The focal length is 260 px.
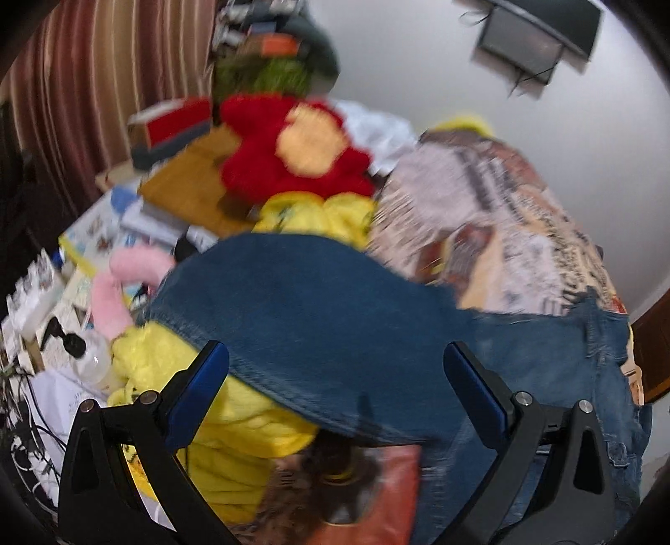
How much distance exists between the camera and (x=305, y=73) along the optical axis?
120.4 centimetres

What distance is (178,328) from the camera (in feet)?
0.54

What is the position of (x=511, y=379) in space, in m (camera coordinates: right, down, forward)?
(0.202, 0.125, 0.226)

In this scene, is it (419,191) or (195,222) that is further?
(419,191)

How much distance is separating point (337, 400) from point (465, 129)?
4.975 ft

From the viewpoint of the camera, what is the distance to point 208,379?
0.09 meters

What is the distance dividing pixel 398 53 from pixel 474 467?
5.353 ft

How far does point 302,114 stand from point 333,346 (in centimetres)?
40.0

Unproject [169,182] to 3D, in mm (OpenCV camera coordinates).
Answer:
(-313, -165, 392)

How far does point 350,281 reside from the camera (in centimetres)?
23.2

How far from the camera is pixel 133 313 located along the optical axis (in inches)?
12.53

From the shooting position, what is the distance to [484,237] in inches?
14.00

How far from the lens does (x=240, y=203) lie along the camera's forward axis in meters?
0.40

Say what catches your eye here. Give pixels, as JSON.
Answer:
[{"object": "pink plush", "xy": [113, 289]}, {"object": "yellow cloth", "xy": [226, 424]}, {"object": "clear bottle", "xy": [90, 356]}]

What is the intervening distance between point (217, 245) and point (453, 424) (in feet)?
0.95

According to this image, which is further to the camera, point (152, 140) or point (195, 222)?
point (152, 140)

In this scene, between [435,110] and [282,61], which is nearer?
[282,61]

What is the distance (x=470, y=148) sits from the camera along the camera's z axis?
54.3cm
